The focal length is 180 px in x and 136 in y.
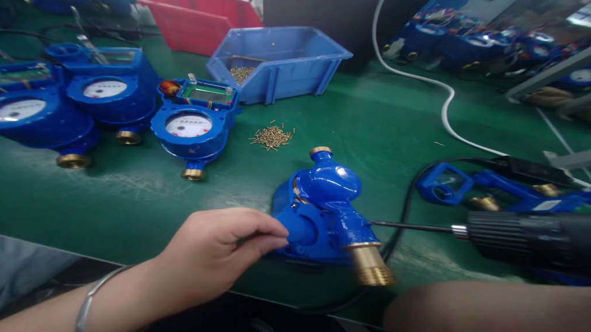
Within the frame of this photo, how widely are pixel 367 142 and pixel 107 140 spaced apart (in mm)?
477

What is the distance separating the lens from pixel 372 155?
386 millimetres

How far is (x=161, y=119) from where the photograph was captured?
0.672 ft

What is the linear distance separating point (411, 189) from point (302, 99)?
1.128ft

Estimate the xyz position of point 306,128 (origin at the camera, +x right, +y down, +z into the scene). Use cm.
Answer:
(2.3, -10.5, 38.6)

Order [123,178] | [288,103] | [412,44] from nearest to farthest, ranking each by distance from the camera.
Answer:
[123,178], [288,103], [412,44]

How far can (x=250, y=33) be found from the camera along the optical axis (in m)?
0.339

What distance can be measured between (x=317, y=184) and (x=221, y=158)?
0.187m

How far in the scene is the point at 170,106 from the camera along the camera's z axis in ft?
0.716

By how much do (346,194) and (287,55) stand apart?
1.516ft

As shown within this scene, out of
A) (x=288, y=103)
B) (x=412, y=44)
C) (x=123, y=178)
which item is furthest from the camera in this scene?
(x=412, y=44)

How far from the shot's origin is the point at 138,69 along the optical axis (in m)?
0.241

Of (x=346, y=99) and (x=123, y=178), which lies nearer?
(x=123, y=178)

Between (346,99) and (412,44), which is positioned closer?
(346,99)

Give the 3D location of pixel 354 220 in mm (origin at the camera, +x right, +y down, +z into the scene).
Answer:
(56, 70, 192)

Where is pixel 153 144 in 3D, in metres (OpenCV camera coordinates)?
(-0.243, -0.048, 0.289)

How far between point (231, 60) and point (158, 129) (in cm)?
30.8

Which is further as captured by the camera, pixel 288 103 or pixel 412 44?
pixel 412 44

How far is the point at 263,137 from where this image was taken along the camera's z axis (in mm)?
345

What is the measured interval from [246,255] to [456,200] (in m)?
0.375

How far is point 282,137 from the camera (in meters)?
0.355

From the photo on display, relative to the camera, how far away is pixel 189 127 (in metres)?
0.229

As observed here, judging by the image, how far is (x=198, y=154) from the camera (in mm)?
251
